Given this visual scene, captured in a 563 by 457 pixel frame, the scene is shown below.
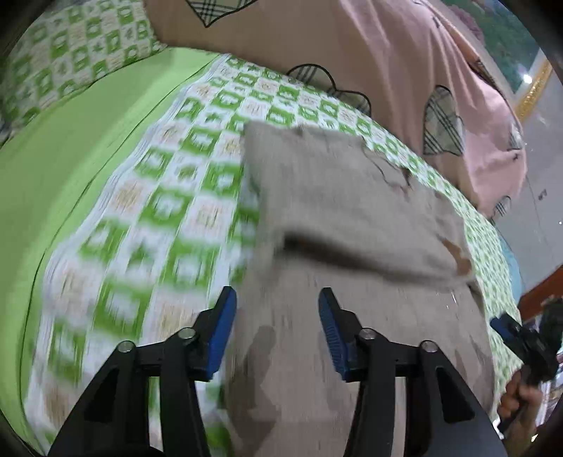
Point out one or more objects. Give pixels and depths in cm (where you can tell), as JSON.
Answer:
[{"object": "checked pillow", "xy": [70, 59]}, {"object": "green-and-white checked bed sheet", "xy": [158, 210], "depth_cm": 16.8}, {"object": "plain green sheet", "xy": [63, 168]}, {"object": "small beige knit sweater", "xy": [345, 210], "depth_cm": 22.7}]

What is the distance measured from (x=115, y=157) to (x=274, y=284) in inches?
8.08

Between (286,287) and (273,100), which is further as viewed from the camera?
(273,100)

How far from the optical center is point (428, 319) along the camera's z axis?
0.229m

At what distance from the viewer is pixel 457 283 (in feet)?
0.956

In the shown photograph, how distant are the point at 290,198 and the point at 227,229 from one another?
0.223ft

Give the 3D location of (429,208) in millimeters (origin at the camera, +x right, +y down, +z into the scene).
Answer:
(298, -54, 350)

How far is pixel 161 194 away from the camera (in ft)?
0.575

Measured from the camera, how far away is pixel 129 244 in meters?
0.143

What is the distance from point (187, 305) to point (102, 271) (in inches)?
2.78

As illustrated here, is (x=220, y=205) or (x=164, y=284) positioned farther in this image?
(x=220, y=205)

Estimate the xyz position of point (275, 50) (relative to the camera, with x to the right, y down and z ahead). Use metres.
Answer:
(-0.004, -0.361, 0.308)

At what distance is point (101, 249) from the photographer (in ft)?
0.418

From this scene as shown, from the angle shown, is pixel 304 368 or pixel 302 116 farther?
pixel 302 116

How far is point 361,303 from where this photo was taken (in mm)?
192

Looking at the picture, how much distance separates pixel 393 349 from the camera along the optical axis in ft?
0.212

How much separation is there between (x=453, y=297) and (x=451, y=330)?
6.5 centimetres

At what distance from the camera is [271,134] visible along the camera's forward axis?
0.244 meters
